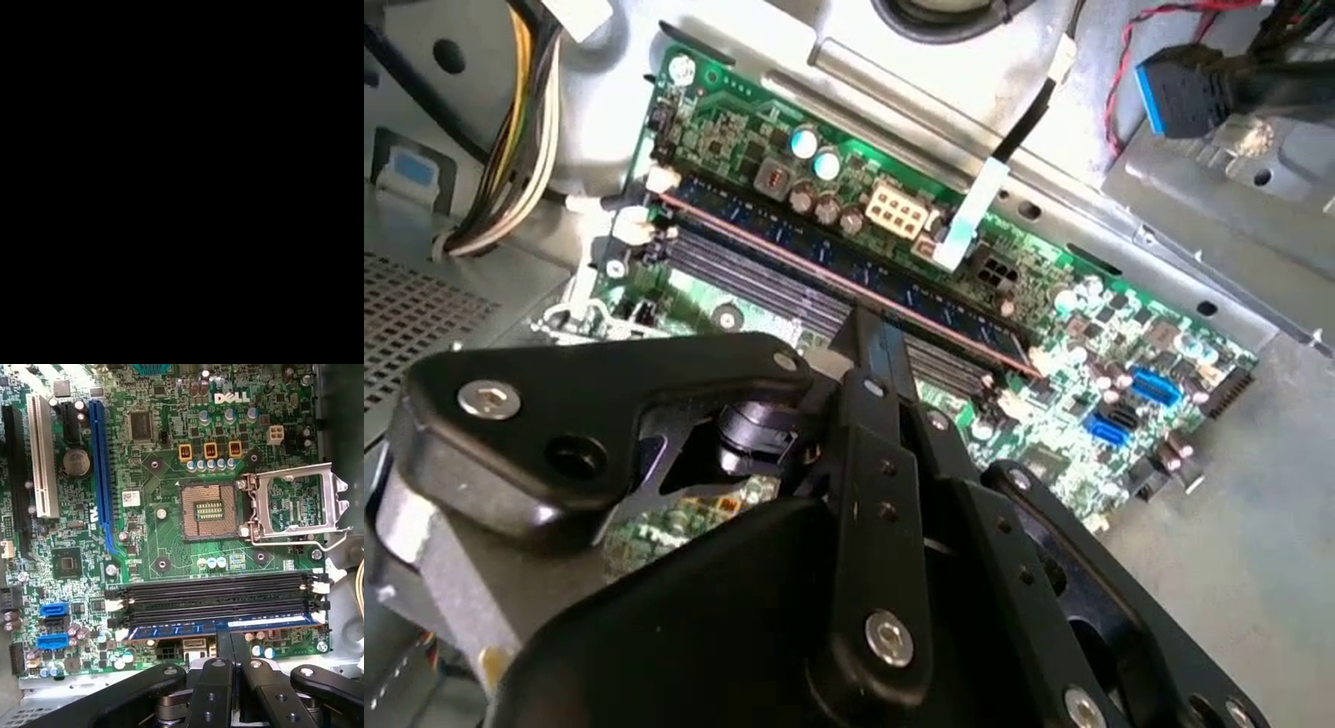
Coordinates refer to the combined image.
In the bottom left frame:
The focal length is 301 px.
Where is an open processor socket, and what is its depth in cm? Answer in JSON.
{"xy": [209, 510], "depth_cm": 22.6}
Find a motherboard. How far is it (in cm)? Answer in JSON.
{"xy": [156, 535], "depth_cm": 22.7}
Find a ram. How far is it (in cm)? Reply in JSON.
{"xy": [193, 630], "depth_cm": 20.9}
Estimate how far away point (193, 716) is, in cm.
7.9
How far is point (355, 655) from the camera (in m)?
0.24
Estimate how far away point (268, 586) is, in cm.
22.6
